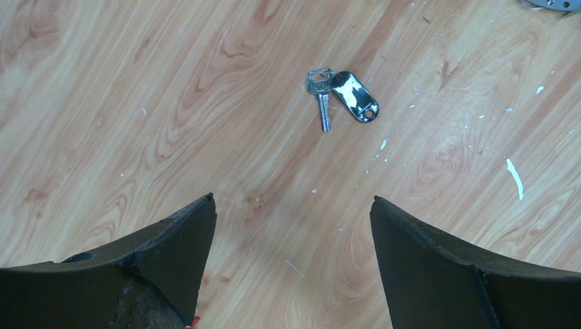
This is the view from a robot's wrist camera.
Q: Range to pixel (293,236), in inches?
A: Roughly 10 in.
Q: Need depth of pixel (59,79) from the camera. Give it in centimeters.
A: It's 29 cm away.
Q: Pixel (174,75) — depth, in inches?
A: That's 11 in.
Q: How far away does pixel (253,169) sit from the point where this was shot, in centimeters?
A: I'd estimate 26 cm.
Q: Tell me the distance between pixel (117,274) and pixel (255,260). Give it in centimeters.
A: Just about 21 cm.
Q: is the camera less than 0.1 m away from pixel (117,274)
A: Yes
